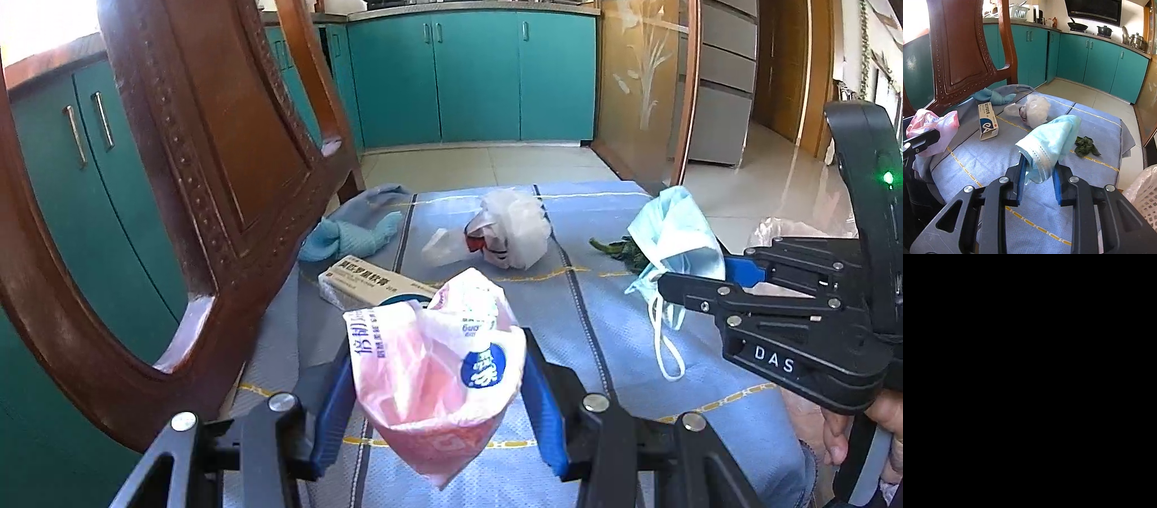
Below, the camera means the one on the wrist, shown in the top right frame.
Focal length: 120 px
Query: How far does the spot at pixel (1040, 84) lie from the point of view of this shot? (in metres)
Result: 1.413 m
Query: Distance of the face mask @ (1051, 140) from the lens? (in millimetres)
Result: 100 mm
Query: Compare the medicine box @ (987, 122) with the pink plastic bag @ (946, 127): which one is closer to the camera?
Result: The pink plastic bag
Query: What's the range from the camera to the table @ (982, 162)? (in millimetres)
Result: 212 mm
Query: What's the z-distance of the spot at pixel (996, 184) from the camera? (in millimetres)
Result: 73 mm
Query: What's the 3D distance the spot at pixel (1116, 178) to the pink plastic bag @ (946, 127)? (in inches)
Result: 11.2 in
